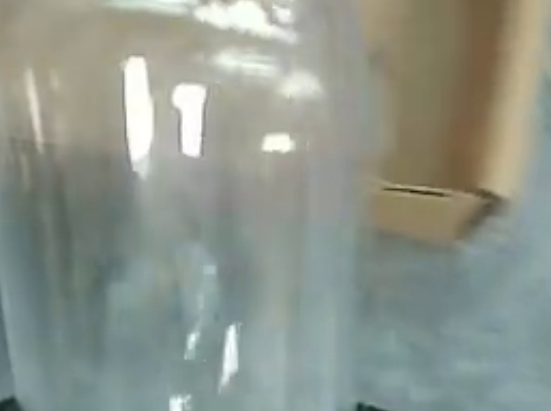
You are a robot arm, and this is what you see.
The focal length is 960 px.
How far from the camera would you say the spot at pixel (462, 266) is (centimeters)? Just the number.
20.0

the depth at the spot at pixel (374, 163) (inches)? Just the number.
7.9

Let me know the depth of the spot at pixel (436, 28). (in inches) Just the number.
8.2

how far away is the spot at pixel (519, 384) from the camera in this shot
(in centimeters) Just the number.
19.4

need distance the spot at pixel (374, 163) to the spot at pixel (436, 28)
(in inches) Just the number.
1.3

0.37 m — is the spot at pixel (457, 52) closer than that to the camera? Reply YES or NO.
YES

